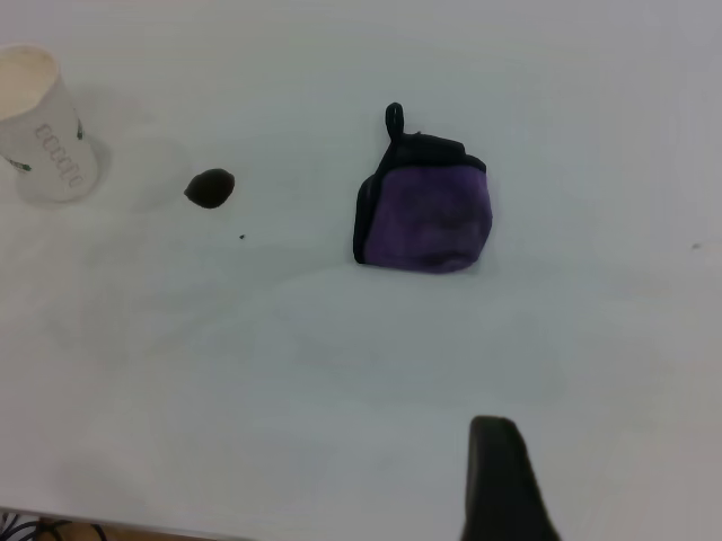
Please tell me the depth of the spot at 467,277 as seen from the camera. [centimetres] 54.9
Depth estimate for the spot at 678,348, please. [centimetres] 50.5
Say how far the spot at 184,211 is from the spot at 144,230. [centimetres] 3.8
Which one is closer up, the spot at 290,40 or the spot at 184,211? spot at 184,211
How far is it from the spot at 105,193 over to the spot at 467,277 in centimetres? 33.4
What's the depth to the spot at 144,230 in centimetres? 60.1
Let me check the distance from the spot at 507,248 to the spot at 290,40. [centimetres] 32.7
